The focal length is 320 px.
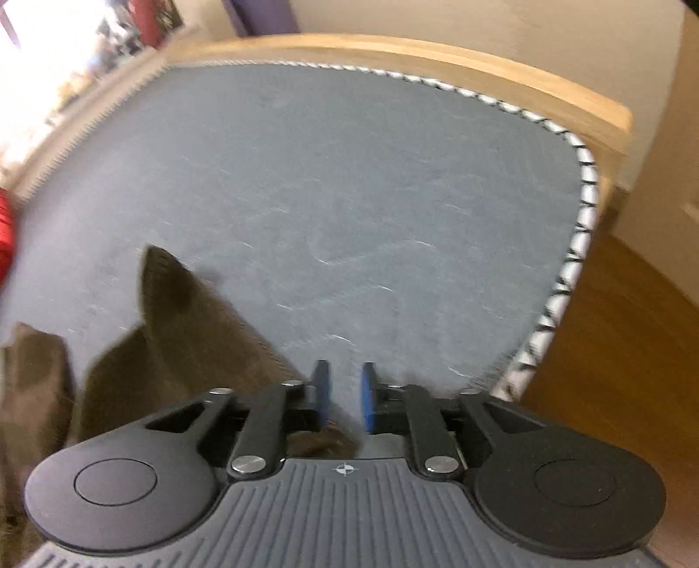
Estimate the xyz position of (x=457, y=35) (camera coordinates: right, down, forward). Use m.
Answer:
(0.273, -0.634, 0.584)

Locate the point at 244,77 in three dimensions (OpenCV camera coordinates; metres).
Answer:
(-0.229, -0.491, 0.601)

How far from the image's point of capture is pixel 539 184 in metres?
0.24

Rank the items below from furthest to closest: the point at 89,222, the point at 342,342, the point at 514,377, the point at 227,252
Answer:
the point at 89,222 → the point at 227,252 → the point at 342,342 → the point at 514,377

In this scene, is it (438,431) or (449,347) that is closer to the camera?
(438,431)

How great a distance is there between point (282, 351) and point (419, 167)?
20.4cm

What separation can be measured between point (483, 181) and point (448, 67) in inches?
7.86

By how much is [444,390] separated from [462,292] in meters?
0.07

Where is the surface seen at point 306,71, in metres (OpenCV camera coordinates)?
(-0.075, -0.413, 0.507)

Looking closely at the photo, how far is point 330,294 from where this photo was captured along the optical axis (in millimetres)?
244

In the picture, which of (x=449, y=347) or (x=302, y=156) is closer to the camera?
(x=449, y=347)

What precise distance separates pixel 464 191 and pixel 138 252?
1.247 feet

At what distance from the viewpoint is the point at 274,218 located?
30.4cm

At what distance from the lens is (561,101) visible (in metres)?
0.25

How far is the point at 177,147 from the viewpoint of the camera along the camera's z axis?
0.49 metres

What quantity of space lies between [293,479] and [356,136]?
356 millimetres

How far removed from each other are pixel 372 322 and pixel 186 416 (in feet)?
0.53

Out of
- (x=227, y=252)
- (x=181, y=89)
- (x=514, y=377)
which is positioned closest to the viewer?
(x=514, y=377)

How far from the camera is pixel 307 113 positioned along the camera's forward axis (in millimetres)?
404

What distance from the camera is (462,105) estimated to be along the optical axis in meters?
0.32

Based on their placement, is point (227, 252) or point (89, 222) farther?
point (89, 222)

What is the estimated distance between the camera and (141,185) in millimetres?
461

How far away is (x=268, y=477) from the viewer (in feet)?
0.18
